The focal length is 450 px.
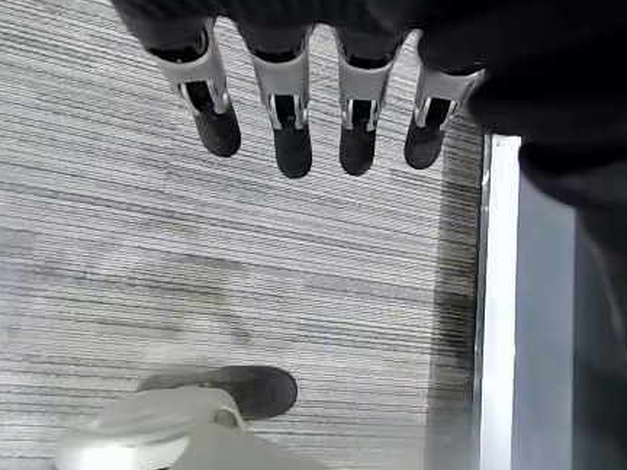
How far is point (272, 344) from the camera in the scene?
533mm

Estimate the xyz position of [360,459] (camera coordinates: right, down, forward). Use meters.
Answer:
(0.057, 0.267, 0.534)

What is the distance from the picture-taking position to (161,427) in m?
0.219

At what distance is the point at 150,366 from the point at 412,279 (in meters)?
0.322

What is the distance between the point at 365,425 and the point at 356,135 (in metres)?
0.454

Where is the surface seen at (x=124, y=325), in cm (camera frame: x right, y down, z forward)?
(-20.0, 9.7, 50.7)

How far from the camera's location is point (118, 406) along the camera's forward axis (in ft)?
0.814

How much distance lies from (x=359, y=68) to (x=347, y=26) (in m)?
0.061

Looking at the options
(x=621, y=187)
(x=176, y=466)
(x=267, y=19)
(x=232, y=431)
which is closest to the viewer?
(x=621, y=187)

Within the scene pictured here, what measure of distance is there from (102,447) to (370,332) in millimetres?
390

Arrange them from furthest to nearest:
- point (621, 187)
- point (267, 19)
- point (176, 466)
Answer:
point (176, 466)
point (267, 19)
point (621, 187)

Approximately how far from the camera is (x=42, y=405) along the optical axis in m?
0.486

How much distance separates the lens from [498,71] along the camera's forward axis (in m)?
0.063

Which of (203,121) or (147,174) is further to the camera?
(147,174)

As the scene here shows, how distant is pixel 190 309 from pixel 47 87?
28.2 centimetres

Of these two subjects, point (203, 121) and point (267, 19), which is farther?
point (203, 121)

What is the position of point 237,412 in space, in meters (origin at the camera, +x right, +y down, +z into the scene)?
(-0.047, 0.112, 0.290)

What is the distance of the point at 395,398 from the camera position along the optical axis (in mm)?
551

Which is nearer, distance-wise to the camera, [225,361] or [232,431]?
[232,431]

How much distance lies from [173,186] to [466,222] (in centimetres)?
37.6

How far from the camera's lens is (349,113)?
166mm

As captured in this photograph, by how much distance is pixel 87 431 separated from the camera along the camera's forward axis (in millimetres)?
211

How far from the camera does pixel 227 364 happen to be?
0.521 m
